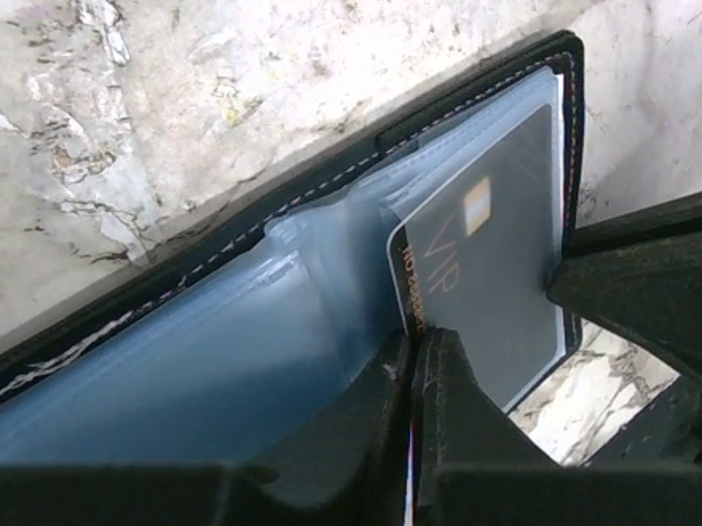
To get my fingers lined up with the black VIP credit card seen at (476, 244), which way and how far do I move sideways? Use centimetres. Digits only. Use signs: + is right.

1.3

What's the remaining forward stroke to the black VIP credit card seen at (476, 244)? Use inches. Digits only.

0.8

